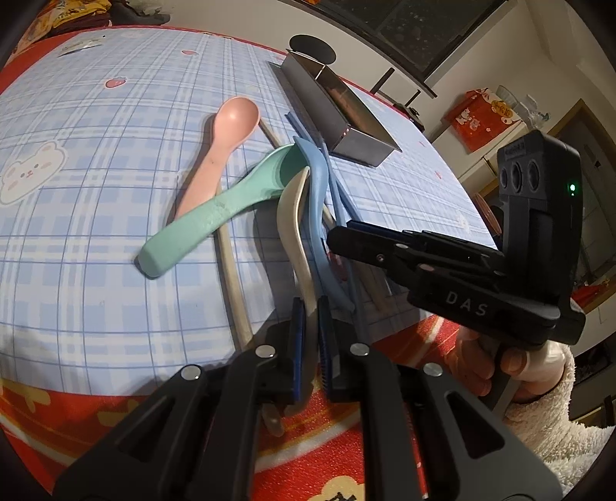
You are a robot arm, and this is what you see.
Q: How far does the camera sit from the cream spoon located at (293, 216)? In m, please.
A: 0.127 metres, roughly.
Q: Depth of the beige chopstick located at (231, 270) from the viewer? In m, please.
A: Its depth is about 0.119 metres.
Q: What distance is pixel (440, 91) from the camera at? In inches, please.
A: 55.6 inches from the camera.
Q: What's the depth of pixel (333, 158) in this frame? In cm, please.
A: 24.4 centimetres, roughly.
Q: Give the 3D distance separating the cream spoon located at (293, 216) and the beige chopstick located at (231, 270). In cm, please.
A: That's roughly 4.4 centimetres.
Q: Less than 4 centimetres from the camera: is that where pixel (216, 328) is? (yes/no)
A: no
